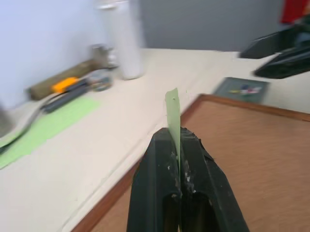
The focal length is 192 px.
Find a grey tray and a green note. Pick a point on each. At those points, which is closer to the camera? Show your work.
Grey tray: pixel (242, 89), depth ≈ 39.6 cm
Green note: pixel (172, 113), depth ≈ 9.0 cm
Compare the depths: 9.0 < 39.6
Closer to the camera: green note
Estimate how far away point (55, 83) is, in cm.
54.8
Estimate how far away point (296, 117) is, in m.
0.288
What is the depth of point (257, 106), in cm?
32.8
